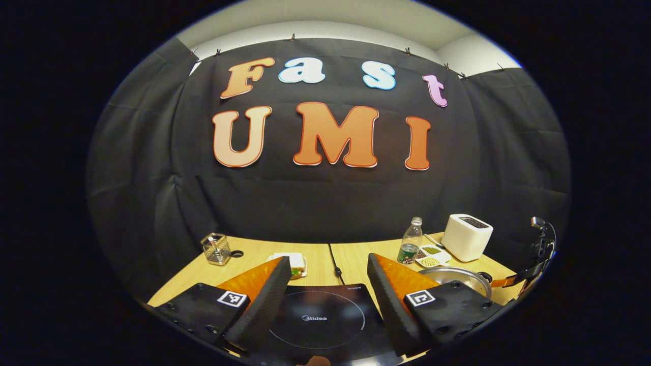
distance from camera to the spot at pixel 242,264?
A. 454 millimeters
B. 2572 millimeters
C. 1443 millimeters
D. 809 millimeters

A.

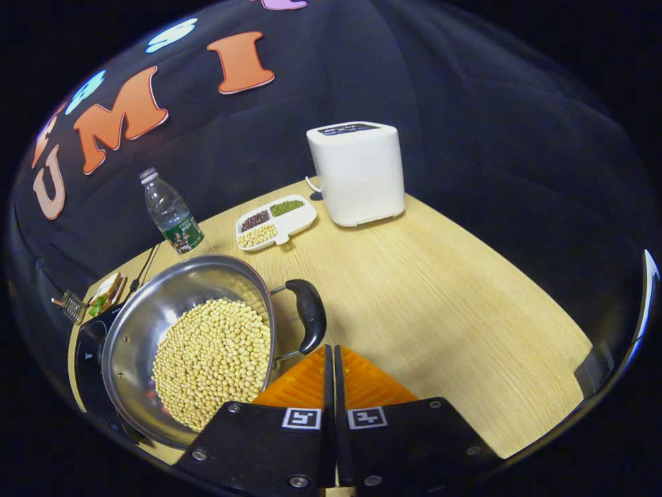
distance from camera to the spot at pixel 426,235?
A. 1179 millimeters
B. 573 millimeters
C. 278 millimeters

C.

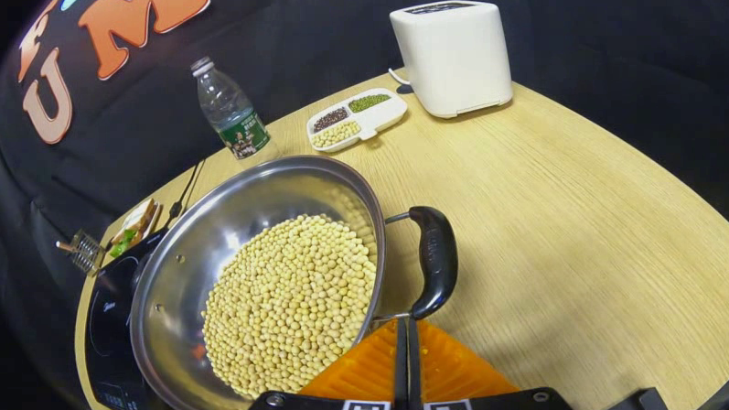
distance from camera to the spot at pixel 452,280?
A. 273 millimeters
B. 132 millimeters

B.

